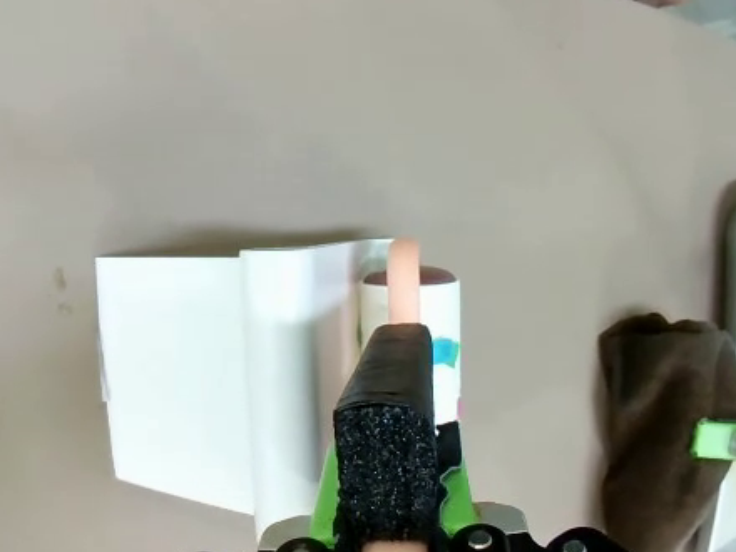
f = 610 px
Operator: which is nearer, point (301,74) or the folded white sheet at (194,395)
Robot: the folded white sheet at (194,395)
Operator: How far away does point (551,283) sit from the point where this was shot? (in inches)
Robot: 13.7 inches
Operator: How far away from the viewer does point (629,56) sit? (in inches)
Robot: 14.5 inches
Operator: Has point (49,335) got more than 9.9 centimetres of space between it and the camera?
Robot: yes
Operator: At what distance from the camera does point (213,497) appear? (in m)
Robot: 0.223 metres
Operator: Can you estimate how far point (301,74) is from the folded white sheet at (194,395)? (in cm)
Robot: 15.6 centimetres
